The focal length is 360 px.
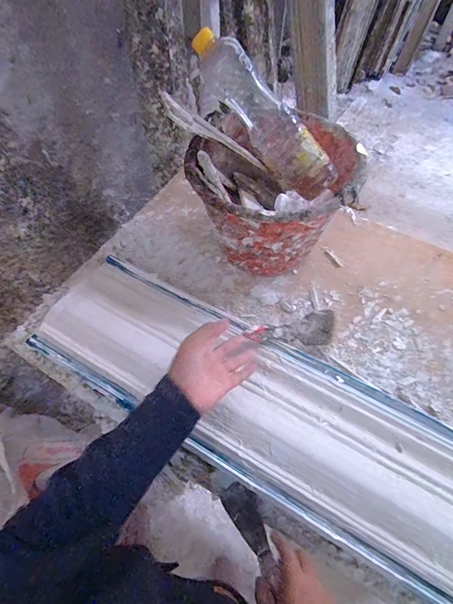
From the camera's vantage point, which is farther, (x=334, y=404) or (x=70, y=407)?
(x=70, y=407)

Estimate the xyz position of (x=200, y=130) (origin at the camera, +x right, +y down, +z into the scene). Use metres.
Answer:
(-0.039, -0.255, 0.535)

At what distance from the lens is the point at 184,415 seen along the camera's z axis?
39.0 cm

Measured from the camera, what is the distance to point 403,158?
2.153 meters

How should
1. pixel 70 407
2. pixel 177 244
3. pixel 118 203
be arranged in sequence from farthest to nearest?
pixel 70 407 > pixel 118 203 > pixel 177 244

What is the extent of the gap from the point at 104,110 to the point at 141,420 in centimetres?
81.2

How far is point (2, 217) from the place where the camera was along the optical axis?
74.8 centimetres

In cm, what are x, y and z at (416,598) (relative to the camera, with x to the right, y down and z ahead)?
(22.7, 35.5, 42.9)

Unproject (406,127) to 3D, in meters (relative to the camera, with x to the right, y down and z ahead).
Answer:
(1.148, -1.115, 2.290)

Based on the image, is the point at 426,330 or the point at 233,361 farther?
the point at 426,330

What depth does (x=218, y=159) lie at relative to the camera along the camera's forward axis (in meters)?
0.662

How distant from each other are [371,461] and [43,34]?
0.898 metres

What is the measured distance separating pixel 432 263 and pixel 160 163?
25.84 inches

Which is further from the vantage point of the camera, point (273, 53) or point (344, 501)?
point (273, 53)

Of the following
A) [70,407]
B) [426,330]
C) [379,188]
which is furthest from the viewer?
[379,188]

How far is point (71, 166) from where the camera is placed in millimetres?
866

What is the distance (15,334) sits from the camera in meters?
0.620

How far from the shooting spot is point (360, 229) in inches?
30.02

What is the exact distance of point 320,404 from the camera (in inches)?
19.82

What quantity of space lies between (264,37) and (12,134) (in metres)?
0.535

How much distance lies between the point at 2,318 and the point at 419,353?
2.927 feet

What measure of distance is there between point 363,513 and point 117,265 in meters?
0.529

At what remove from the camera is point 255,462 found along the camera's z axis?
1.521ft
